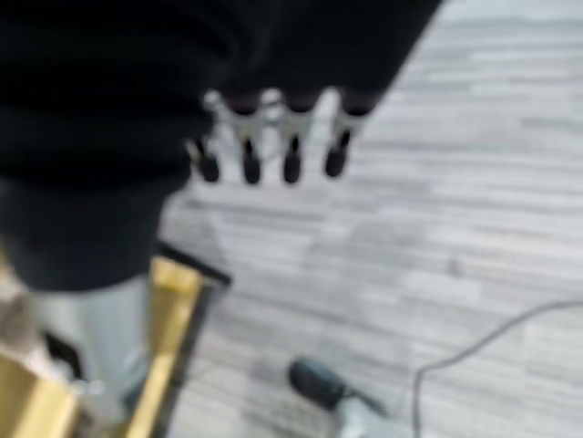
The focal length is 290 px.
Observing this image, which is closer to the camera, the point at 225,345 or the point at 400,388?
the point at 400,388

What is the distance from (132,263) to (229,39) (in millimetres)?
75

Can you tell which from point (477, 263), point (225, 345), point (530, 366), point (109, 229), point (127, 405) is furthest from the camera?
point (225, 345)

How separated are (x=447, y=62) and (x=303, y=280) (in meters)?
0.698

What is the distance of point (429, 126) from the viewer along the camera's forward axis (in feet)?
2.359

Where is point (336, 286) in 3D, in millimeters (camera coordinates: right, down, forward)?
(132, 119, 646)

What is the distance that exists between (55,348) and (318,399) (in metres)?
0.537

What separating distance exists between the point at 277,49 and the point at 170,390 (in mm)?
771

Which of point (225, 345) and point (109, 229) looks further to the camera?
point (225, 345)

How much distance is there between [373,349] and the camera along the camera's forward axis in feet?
1.908

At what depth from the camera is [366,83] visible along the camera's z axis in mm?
89

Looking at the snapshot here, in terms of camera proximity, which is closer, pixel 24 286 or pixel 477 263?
pixel 24 286

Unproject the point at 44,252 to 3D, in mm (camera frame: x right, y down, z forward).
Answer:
(-67, 6, 83)

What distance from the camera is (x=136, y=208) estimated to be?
8.1 cm

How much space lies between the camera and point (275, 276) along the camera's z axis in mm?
698

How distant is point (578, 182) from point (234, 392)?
0.838 meters

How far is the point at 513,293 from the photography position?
1.795 ft

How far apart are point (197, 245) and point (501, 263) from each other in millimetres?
710

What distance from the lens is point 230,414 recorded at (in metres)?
0.614

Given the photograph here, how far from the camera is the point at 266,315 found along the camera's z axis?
0.670 meters

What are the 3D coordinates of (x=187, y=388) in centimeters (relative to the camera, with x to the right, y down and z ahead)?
(-20.9, 35.6, 66.3)

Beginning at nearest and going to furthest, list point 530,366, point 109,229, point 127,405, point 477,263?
point 109,229
point 127,405
point 530,366
point 477,263

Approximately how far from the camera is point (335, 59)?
8.0 centimetres
